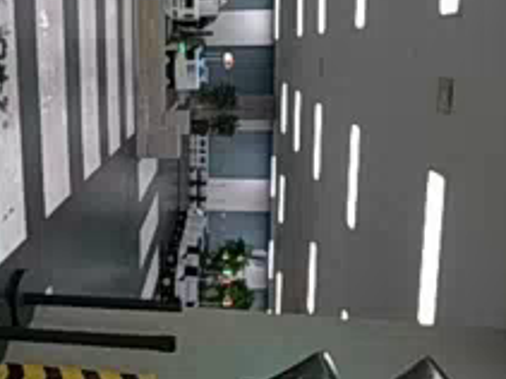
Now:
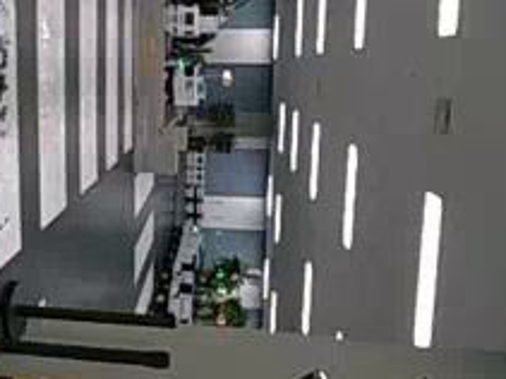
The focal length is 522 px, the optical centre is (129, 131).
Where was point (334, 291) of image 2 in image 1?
[339, 270]
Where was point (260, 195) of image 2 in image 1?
[263, 176]
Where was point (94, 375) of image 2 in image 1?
[102, 360]
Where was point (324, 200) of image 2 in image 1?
[328, 180]
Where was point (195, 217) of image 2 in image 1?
[199, 200]
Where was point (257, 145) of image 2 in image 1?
[260, 126]
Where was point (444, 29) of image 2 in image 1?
[446, 8]
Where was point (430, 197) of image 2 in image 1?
[433, 177]
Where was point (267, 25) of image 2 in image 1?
[268, 5]
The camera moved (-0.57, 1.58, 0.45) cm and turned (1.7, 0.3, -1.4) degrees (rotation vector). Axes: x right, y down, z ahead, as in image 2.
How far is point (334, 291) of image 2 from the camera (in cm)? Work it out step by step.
In image 1: (339, 270)
Lens distortion: small
Without the rotation = (339, 270) rotated by (-1.7, -0.3, 1.4) degrees = (334, 292)
Shift in y = 292 - 291 = 1 px, too small to triangulate
Estimated depth ≈ 681.7 cm
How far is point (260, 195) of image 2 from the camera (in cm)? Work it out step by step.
In image 1: (263, 176)
Lens distortion: small
Without the rotation = (263, 176) rotated by (-1.7, -0.3, 1.4) degrees = (259, 195)
Shift in x = 259 - 260 = -1 px, too small to triangulate
Estimated depth ≈ 1413.2 cm
